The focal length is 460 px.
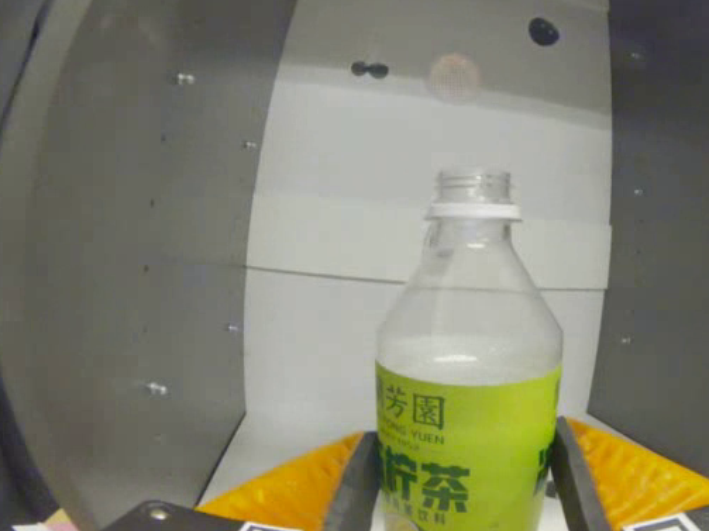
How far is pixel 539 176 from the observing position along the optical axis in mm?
407

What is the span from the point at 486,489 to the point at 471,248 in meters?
0.09

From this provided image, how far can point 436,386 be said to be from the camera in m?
0.12

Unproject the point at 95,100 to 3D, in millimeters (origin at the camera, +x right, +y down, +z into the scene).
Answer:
(-95, -58, 129)

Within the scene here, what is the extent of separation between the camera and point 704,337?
0.27m

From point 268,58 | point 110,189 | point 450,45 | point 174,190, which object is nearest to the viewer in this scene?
point 110,189

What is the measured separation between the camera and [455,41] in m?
0.40

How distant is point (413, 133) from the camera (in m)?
0.40

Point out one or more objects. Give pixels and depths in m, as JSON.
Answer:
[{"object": "cabinet", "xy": [144, 242], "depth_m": 0.197}]

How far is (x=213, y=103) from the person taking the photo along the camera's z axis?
0.25m

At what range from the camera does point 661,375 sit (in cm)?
31.3

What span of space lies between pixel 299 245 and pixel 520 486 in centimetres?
31.4

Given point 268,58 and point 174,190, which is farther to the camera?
point 268,58

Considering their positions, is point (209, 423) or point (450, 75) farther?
point (450, 75)

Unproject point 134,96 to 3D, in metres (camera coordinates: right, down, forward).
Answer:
(-0.094, -0.071, 0.157)

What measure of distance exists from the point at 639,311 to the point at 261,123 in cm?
39.9

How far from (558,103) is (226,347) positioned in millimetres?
418

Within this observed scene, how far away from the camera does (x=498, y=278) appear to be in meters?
0.13
